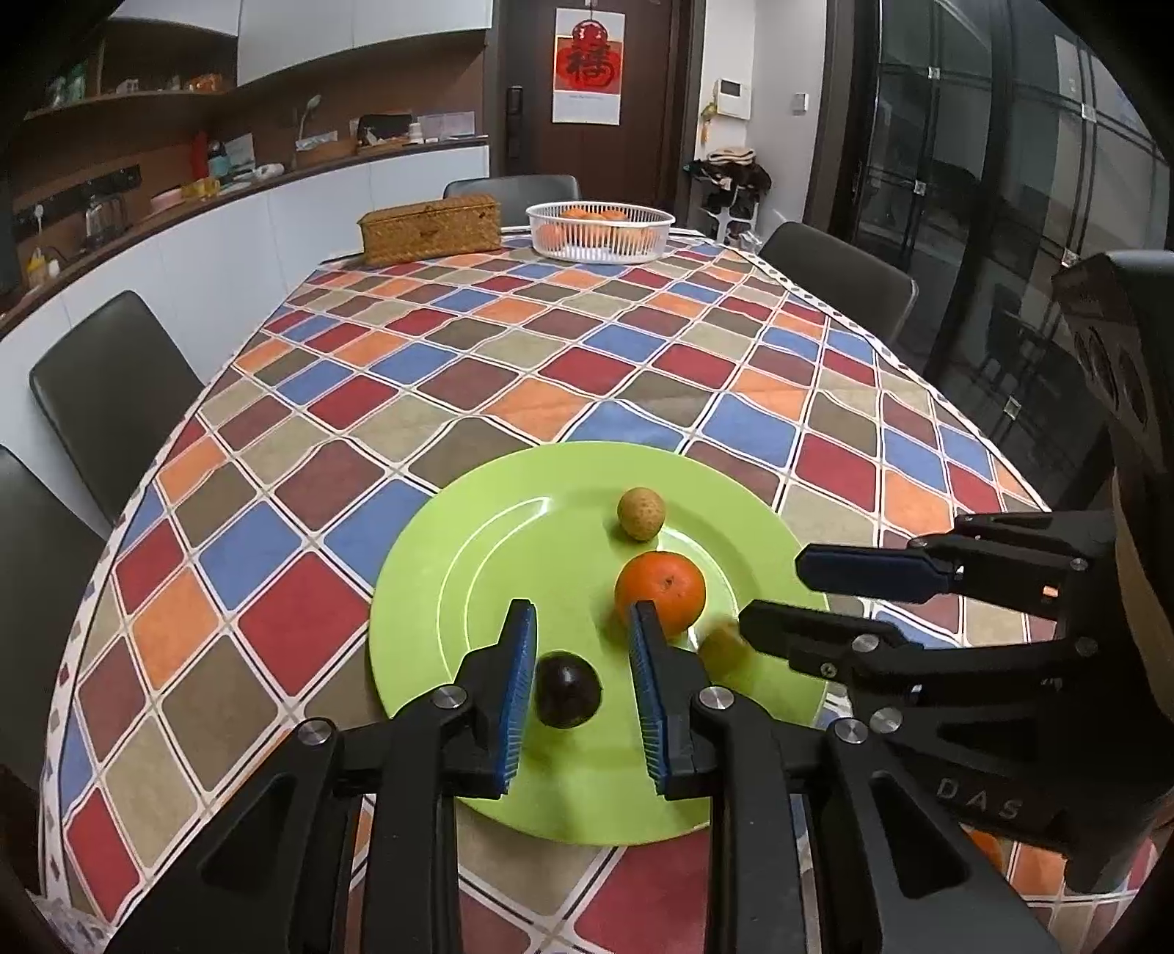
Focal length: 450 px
As seen in the photo, which lies farther from the camera: the small tan fruit at <642, 508> or the white basket?
Answer:
The white basket.
If I drew a straight line from the white basket at <637, 240> to the dark fruit at <569, 693>, how long would it be? Roughly is fine. Say it as you would aloud.
Answer:
Twenty-nine inches.
How wide is the small tan fruit at <642, 508>, for grasping purposes? Roughly is fine. Say it as you would aloud.
Answer:
One inch.
Distance of the dark fruit at <569, 693> from the lens? Roughly is fine. Say it as you would aloud.
Answer:
Six inches.
